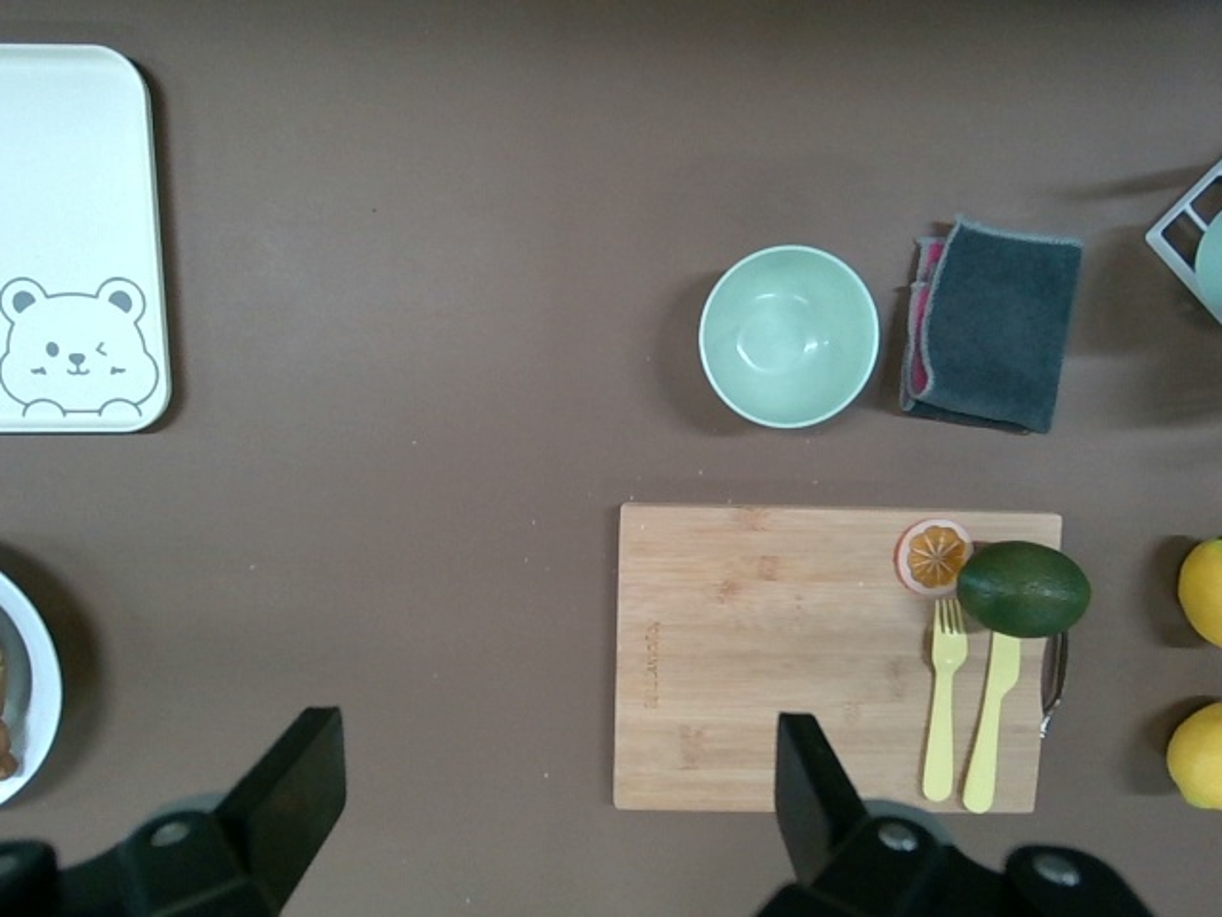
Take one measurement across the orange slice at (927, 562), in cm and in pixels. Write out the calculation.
Physical span: about 5.5 cm
Edges: (914, 588), (948, 522)
Apparent span = sqrt((948 - 914)^2 + (588 - 522)^2) = 74 px
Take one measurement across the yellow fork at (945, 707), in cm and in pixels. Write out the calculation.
Physical span: about 15.8 cm
Edges: (939, 800), (953, 599)
Apparent span = sqrt((953 - 939)^2 + (800 - 599)^2) = 201 px
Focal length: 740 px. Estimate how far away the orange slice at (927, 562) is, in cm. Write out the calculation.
Depth = focal length * physical span / apparent span = 740 * 5.5 / 74 = 55.0 cm
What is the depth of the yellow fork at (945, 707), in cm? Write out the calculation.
Depth = focal length * physical span / apparent span = 740 * 15.8 / 201 = 58.2 cm
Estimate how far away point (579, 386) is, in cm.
54.6
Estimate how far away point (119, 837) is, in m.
0.583
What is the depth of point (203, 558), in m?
0.559
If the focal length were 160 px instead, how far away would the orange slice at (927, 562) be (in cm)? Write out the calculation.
Depth = focal length * physical span / apparent span = 160 * 5.5 / 74 = 11.9 cm
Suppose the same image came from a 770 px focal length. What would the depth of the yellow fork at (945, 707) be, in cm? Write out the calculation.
Depth = focal length * physical span / apparent span = 770 * 15.8 / 201 = 60.5 cm
